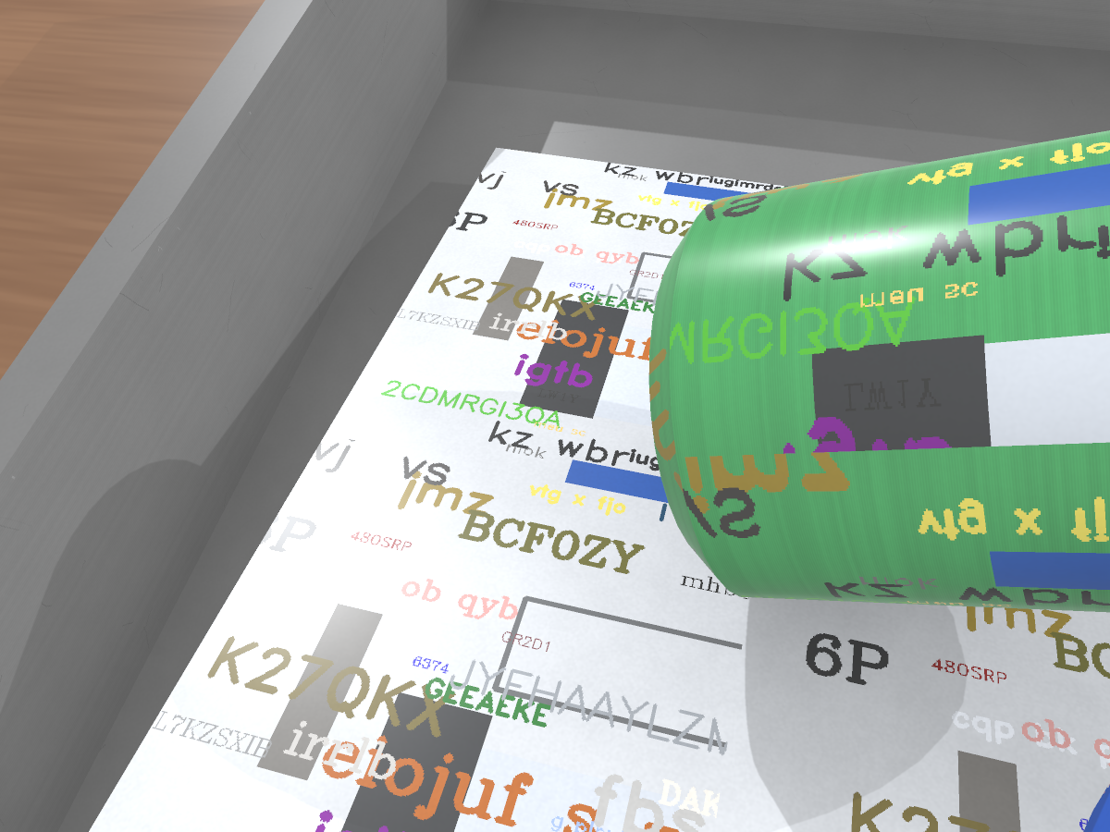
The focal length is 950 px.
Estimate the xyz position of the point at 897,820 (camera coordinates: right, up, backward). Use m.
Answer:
(0.056, -0.066, -0.154)

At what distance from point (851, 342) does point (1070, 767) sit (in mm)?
88

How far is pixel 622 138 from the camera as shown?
1.020ft

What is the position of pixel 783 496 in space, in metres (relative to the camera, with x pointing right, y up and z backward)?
(0.033, -0.012, -0.138)

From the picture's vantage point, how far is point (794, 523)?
5.49 inches

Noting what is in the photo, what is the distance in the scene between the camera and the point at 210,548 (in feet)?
0.817

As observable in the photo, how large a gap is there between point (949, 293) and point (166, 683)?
19.8 cm

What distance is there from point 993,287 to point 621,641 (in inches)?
3.61

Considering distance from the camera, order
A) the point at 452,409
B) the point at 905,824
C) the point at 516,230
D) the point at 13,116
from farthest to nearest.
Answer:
the point at 13,116, the point at 516,230, the point at 452,409, the point at 905,824

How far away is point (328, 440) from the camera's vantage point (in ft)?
0.699

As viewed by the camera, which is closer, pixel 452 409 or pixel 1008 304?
pixel 1008 304

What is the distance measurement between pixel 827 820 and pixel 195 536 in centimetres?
16.8

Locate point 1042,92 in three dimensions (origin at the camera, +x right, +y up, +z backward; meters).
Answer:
(0.154, 0.102, -0.299)

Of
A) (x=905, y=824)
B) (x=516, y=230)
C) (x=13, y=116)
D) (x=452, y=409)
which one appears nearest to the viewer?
(x=905, y=824)

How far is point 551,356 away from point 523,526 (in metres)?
0.052

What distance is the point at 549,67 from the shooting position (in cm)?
33.4

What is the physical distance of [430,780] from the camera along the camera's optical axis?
0.159 m

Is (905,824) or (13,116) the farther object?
(13,116)

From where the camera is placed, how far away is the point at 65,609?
0.204 metres

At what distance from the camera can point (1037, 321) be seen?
119 millimetres

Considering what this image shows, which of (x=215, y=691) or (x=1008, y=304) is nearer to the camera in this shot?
(x=1008, y=304)

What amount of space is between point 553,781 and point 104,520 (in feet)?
0.390

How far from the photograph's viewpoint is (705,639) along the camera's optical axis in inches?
6.97
